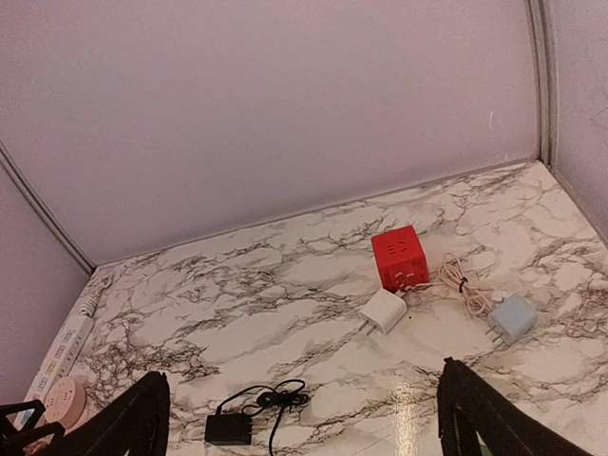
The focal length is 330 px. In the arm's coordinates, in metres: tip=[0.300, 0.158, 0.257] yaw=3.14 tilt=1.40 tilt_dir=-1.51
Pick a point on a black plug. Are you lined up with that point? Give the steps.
Black plug: pixel (224, 429)
Where the gripper would land, going straight down: below the image
Offset right in the image ~ -0.177 m
Offset up in the image ~ 0.074 m
Image right, in the arm's axes = (cos(yaw), sin(yaw)) = (cos(3.14), sin(3.14)) = (-1.000, 0.002)
Image up, in the arm's axes = (-sin(yaw), cos(yaw)) = (-0.002, -1.000)
Move = offset right * image right + offset up * image up = -0.177 * (-1.000, 0.002) + 0.074 * (-0.002, -1.000) = (0.177, -0.074) m
New position = tip + move = (0.300, 0.158) + (0.177, -0.074) = (0.477, 0.084) m
Length of the move = sqrt(0.177**2 + (-0.074)**2) = 0.192 m
Lined up (within 0.02 m)? 0.192 >= 0.02, so no
